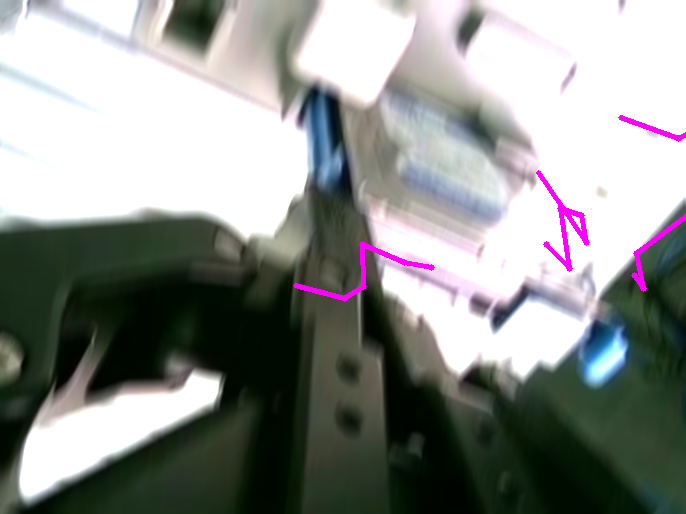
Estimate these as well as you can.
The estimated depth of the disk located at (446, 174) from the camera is 27.3 cm.
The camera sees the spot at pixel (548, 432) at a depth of 11.2 cm.
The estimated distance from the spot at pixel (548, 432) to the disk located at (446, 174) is 17.1 cm.
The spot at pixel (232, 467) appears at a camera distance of 7.7 cm.
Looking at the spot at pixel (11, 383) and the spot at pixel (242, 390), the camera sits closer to the spot at pixel (11, 383).
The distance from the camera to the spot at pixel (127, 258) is 9.8 cm.
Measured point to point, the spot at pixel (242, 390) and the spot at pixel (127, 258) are 2.8 cm apart.
